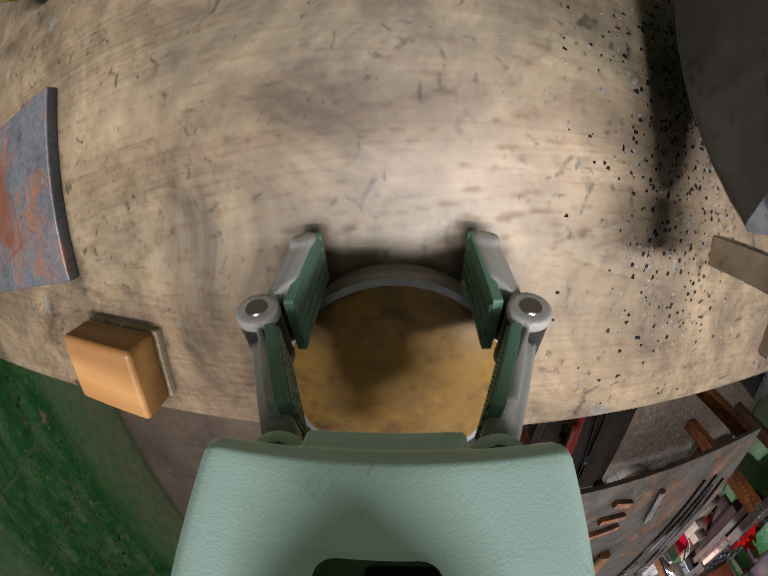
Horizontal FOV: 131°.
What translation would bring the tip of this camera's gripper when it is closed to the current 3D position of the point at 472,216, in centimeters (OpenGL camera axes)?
(3.6, 2.5, -1.2)

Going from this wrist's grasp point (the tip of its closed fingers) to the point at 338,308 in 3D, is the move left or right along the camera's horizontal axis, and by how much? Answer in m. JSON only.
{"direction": "left", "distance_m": 0.024}

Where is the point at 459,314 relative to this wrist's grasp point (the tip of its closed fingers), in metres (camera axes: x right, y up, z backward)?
(0.028, -0.018, -0.003)

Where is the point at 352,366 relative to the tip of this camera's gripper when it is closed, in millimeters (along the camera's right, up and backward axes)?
(-19, -43, -16)

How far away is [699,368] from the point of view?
6.76 inches

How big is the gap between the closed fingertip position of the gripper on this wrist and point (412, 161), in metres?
0.050

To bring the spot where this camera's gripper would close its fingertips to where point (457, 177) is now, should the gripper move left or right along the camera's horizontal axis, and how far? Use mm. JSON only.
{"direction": "right", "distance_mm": 29}

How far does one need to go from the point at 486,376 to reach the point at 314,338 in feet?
0.265

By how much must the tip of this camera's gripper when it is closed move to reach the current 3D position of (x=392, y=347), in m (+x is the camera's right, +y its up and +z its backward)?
(-0.001, -0.034, -0.011)

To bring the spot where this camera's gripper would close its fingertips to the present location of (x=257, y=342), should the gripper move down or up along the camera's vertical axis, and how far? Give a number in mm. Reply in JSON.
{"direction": "down", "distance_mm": 24}

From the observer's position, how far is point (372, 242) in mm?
155

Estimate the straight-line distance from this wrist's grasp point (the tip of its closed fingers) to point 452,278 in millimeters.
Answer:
36

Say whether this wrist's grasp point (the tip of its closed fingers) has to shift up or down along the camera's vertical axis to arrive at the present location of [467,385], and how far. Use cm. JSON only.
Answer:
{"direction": "down", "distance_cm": 5.4}

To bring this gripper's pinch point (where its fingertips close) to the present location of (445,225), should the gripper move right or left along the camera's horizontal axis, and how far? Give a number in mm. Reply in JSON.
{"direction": "right", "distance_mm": 24}

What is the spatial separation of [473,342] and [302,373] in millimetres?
80

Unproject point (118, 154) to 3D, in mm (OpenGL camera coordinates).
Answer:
(-154, 78, -142)

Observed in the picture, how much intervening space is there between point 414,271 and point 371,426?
83 millimetres

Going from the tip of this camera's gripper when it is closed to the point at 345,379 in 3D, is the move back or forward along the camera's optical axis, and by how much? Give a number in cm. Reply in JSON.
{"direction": "forward", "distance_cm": 1.9}

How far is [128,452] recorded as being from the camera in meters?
1.450

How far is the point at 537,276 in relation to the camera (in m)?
0.156
